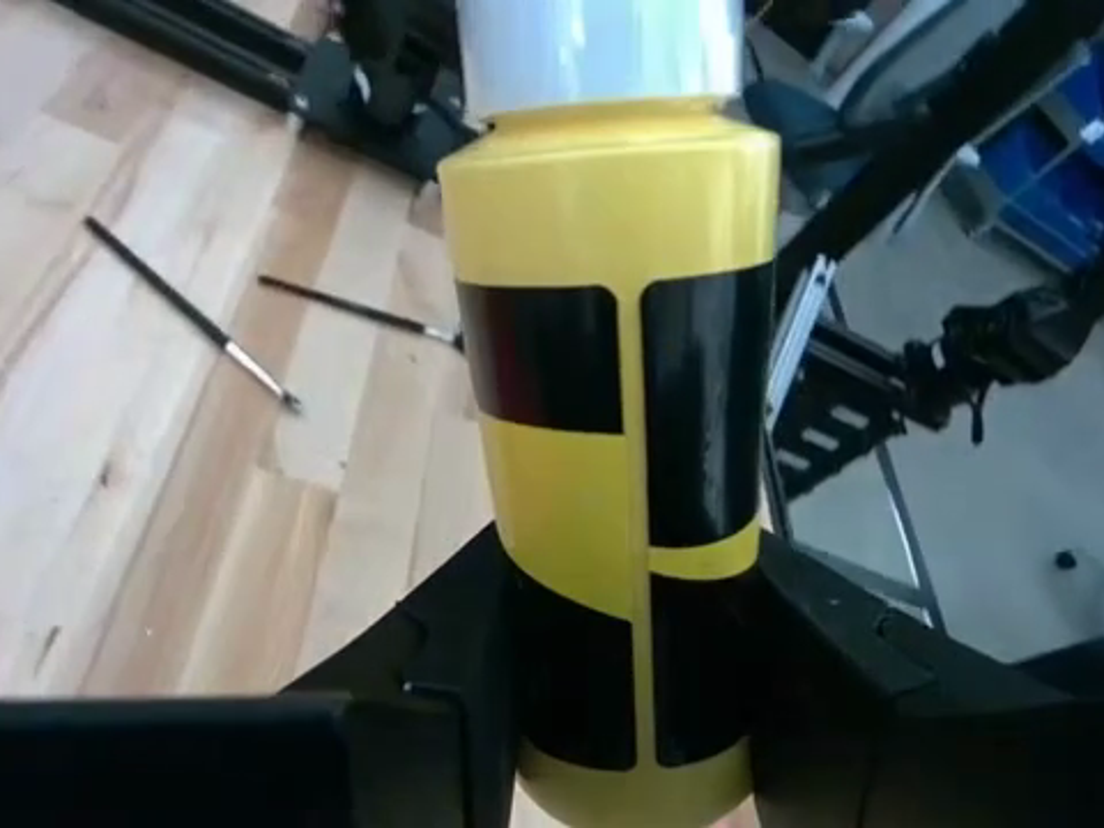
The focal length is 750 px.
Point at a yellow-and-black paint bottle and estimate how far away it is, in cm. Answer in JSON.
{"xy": [610, 196], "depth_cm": 6.8}
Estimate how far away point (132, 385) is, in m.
0.364
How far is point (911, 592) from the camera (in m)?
2.136
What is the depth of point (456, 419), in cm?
46.0
